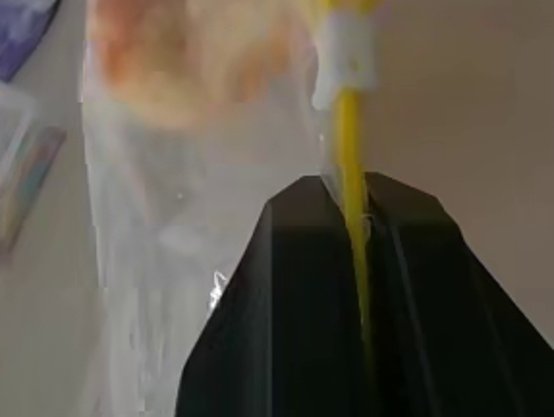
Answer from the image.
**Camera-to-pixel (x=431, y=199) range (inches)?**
3.2 in

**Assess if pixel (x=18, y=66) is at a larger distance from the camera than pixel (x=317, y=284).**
yes

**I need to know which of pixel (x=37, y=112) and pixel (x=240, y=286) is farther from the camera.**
pixel (x=37, y=112)

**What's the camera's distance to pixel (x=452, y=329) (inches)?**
2.7 in

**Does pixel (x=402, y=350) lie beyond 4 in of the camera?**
no

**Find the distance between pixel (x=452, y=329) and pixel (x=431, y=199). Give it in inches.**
0.7 in

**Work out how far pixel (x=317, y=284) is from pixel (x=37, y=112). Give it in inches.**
15.3 in

